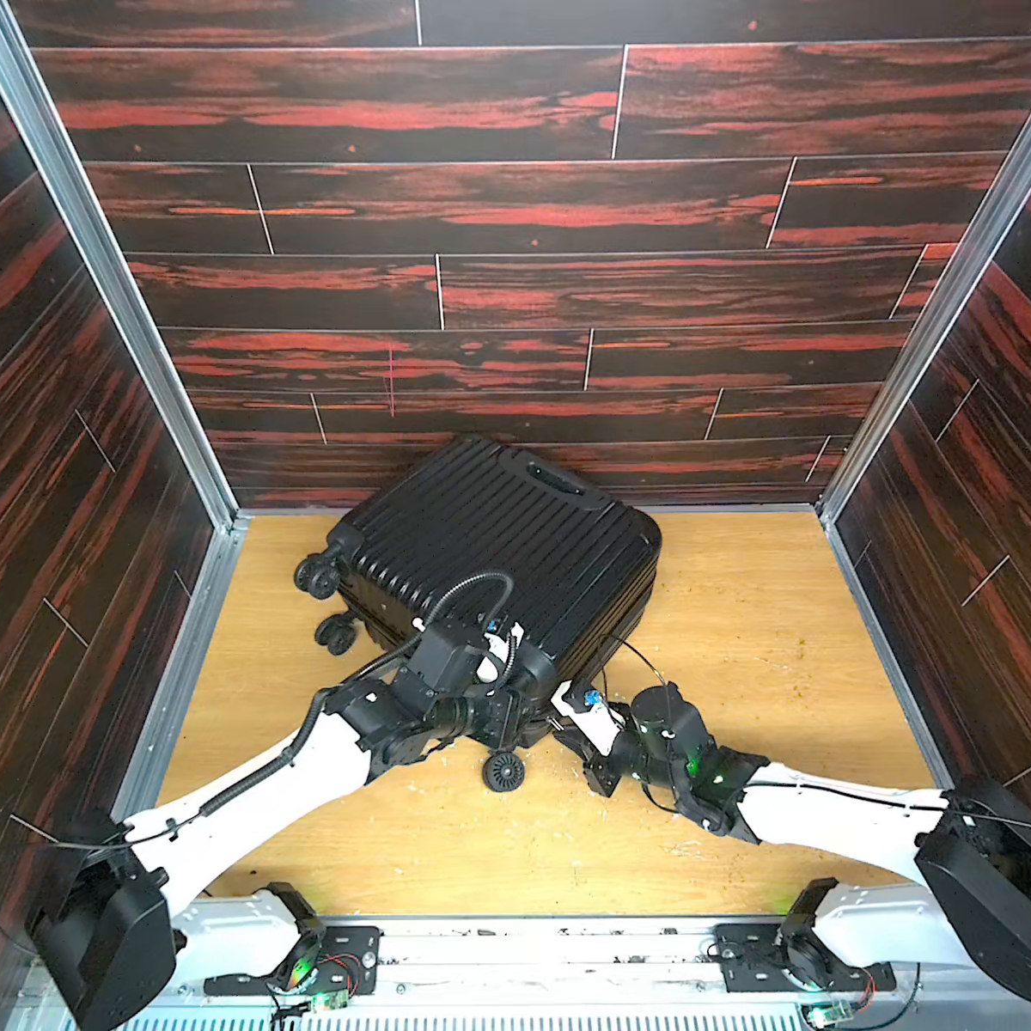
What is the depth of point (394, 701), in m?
0.59
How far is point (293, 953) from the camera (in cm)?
64.0
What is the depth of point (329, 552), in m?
0.91
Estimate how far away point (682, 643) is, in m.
1.06
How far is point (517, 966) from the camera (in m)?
0.77
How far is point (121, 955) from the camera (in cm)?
38.9
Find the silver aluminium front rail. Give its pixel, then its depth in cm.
(441, 974), 74.6 cm
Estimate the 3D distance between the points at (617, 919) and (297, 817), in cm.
48.3
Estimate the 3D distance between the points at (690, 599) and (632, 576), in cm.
27.5
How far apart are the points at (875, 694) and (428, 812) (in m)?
0.71
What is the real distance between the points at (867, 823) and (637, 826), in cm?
39.4
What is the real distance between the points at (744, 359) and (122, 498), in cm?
96.9
